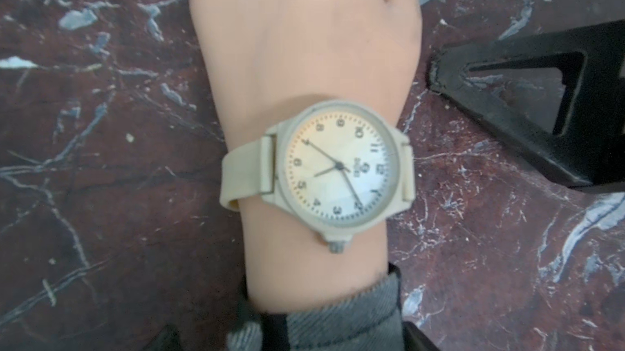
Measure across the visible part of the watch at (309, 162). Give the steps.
Real span ≈ 3.4 cm
Edges: (285, 121), (352, 235)
Span in pixels = √((352 - 285)² + (235 - 121)²) = 132 px
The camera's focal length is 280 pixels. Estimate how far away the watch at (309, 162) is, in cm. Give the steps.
Depth = focal length · real span / span in pixels = 280 · 3.4 / 132 = 7.2 cm
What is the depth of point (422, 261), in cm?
13.0
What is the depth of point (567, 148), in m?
0.12
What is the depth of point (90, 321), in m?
0.10
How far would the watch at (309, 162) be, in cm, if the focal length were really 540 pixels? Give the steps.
Depth = focal length · real span / span in pixels = 540 · 3.4 / 132 = 13.9 cm
